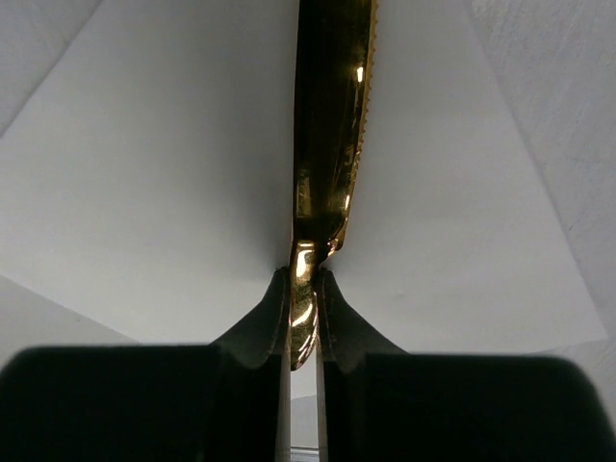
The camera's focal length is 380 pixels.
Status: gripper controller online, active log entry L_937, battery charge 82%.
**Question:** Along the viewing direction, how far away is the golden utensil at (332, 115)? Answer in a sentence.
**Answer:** That's 0.100 metres.

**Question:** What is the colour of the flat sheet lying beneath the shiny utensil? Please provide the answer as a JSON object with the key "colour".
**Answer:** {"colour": "white"}

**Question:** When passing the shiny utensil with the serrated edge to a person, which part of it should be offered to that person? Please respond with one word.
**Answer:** Handle

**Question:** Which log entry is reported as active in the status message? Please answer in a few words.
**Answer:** Log entry L_937

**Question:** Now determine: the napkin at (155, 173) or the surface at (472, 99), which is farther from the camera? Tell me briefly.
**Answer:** Farther: the napkin at (155, 173)

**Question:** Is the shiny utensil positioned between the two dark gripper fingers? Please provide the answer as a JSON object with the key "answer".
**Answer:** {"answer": "yes"}

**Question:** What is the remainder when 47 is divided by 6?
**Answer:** The remainder when 47 is divided by 6 is 5.

